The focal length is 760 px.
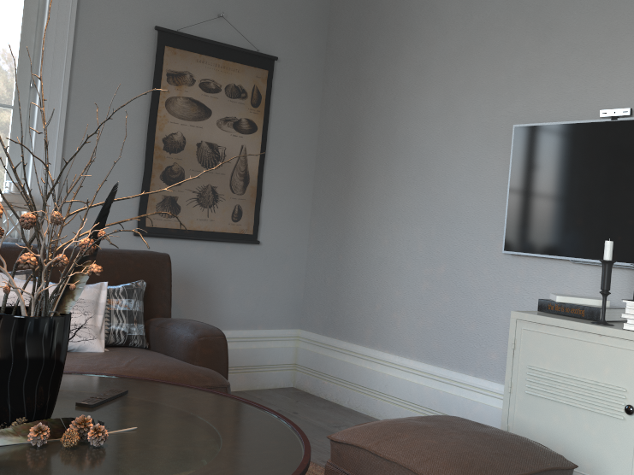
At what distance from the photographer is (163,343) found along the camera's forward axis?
10.7ft

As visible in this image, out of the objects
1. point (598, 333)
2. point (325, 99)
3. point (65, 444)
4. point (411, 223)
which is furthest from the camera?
point (325, 99)

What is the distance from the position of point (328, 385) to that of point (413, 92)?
1.77 m

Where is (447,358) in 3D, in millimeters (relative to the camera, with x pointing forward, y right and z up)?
(3829, 656, -610)

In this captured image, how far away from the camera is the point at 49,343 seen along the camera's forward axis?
1719mm

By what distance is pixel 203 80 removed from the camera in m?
4.26

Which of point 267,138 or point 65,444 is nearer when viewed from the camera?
point 65,444

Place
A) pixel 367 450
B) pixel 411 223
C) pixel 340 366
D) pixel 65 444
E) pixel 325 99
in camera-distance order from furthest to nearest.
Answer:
pixel 325 99 > pixel 340 366 > pixel 411 223 > pixel 367 450 > pixel 65 444

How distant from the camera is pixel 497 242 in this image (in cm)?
361

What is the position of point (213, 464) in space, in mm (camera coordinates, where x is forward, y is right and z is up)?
(1640, -219, -481)

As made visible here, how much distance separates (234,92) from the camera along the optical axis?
439cm

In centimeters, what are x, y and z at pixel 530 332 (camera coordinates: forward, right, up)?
(281, 79, -35)

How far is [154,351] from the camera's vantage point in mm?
3338

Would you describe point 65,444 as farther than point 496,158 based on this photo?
No

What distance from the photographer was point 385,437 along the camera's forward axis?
2.19 metres

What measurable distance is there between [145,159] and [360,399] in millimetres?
1770

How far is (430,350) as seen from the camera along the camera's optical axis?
3921 mm

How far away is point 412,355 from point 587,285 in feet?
3.67

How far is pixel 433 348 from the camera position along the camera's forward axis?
12.8 ft

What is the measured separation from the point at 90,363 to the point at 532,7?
99.0 inches

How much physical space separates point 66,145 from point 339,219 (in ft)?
5.29

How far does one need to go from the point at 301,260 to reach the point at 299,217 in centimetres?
27

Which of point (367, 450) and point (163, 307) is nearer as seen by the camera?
point (367, 450)
